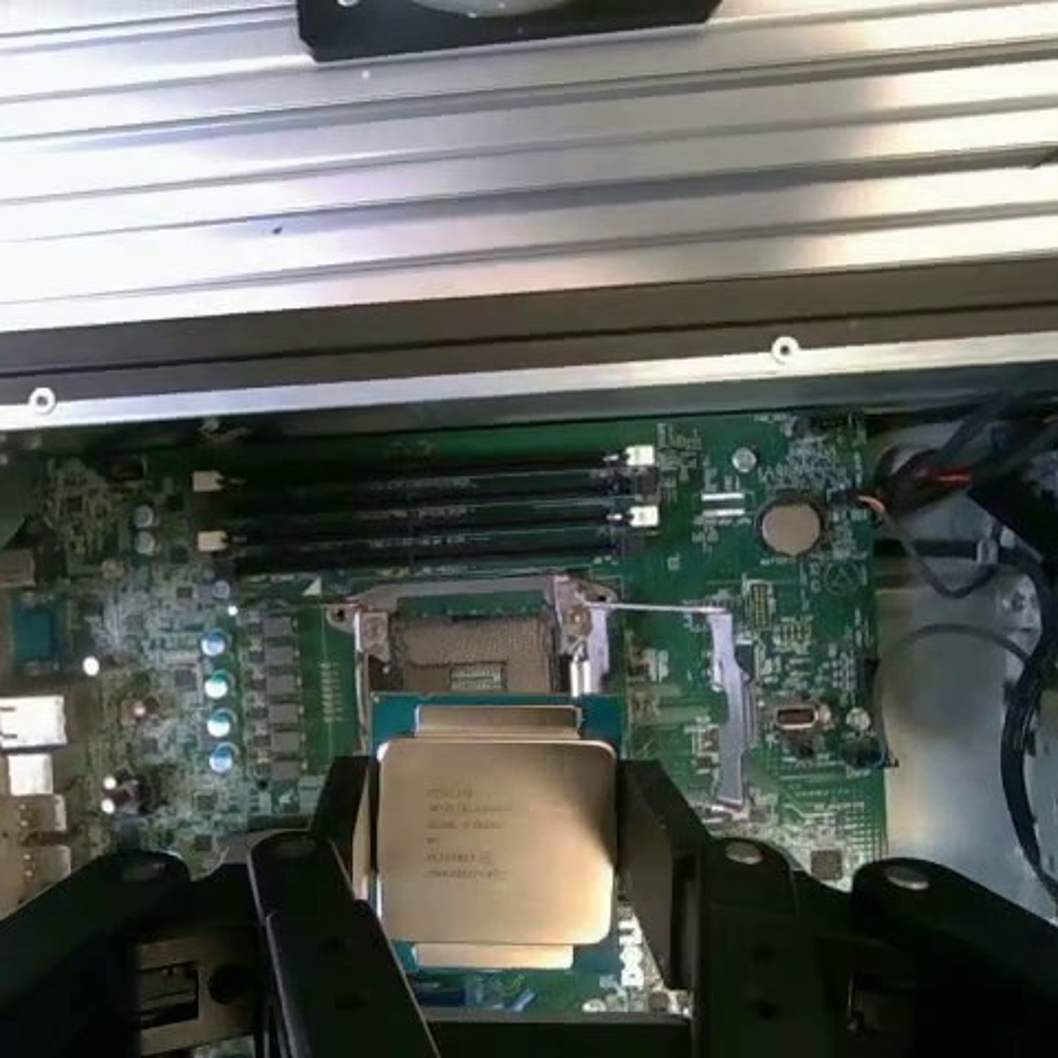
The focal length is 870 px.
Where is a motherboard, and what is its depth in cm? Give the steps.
Pixel: (263, 605)
Edges: (10, 661), (874, 648)
Size in pixels = sqrt((874 - 10)^2 + (661 - 648)^2) = 864 px
True size: about 30.4 cm
Depth = focal length * true size / size in pixels = 870 * 30.4 / 864 = 30.6 cm
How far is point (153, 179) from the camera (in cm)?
33.4
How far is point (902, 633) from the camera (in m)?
0.318
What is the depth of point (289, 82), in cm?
32.9
